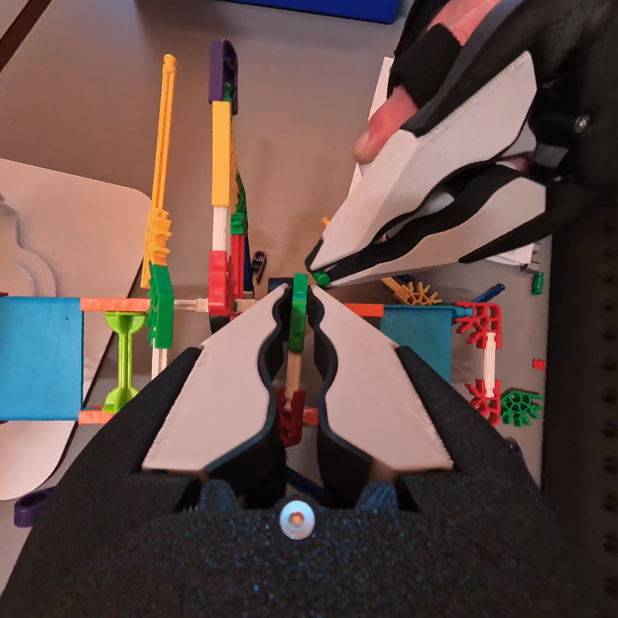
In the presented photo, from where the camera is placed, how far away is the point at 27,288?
21.3 cm

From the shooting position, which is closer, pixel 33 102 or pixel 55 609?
pixel 55 609

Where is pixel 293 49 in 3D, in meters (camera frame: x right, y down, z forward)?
(-0.015, -0.249, 0.310)

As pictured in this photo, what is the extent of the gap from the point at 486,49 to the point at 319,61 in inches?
10.30

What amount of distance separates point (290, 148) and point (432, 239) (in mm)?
189

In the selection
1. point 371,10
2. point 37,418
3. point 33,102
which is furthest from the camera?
point 371,10

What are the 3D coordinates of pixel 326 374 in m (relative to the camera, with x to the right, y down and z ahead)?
(0.006, 0.021, 0.101)

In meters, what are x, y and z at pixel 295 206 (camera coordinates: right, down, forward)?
(-0.012, -0.083, 0.258)

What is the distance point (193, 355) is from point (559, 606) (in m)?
0.090

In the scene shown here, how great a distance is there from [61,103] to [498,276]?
0.396 meters

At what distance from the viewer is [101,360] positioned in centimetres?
21.2

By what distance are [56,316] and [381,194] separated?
15.3 cm

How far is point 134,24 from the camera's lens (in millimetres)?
307

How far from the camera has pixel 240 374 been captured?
84 millimetres

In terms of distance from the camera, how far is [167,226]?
0.474ft

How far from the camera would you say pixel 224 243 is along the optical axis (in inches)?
4.82

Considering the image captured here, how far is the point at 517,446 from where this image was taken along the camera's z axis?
205mm

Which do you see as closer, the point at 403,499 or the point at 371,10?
the point at 403,499

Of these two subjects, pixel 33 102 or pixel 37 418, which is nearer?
pixel 37 418

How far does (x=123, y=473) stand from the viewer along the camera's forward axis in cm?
6.0

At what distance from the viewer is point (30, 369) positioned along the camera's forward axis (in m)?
0.139

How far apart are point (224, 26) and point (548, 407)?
43.5 centimetres

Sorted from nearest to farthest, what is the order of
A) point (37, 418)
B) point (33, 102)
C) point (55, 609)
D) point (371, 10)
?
point (55, 609)
point (37, 418)
point (33, 102)
point (371, 10)
